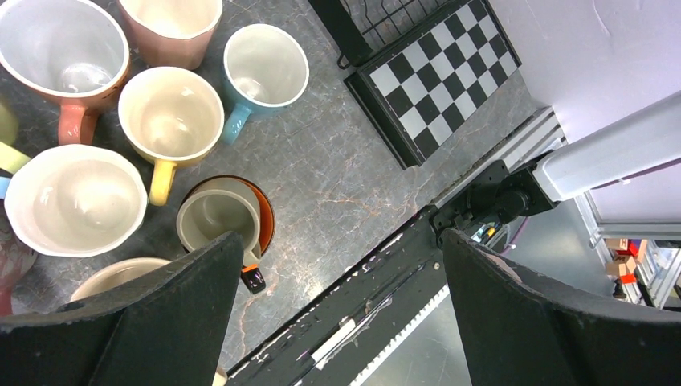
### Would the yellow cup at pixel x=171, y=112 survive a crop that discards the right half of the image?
Yes

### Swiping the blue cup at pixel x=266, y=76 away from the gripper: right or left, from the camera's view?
Left

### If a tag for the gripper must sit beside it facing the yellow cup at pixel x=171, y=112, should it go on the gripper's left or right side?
Left

